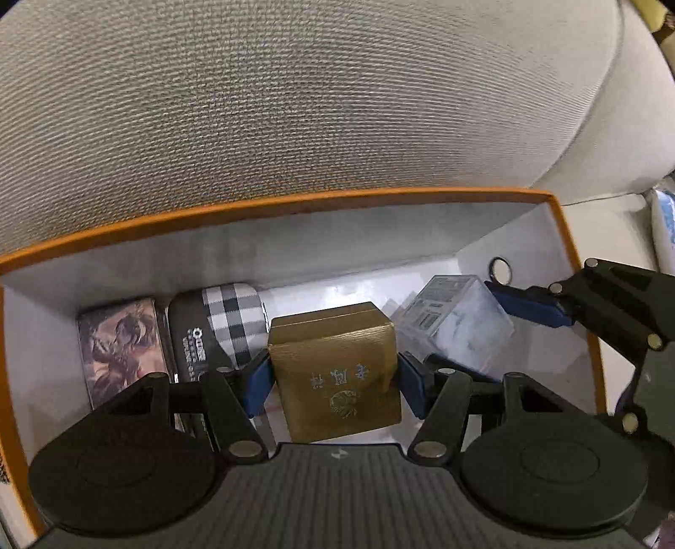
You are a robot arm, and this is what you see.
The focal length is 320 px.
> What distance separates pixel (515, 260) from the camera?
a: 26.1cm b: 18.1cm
b
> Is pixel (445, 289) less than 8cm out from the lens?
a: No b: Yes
a
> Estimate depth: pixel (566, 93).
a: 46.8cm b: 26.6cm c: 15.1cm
c
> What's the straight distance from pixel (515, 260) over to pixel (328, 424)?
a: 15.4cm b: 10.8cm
a
